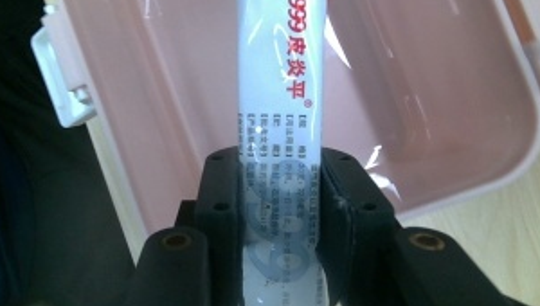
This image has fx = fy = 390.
what is distance of the tube at <281, 105> to the camera
Measure in cm. Number only.
Answer: 9.3
Give me the direct distance from the tube at <281, 105> to the box at <418, 78>. Measure in cm. Number only.
Answer: 20.7
Find the distance between the box at <418, 78> and the camera. Measure in cm. Number only.
Answer: 27.2
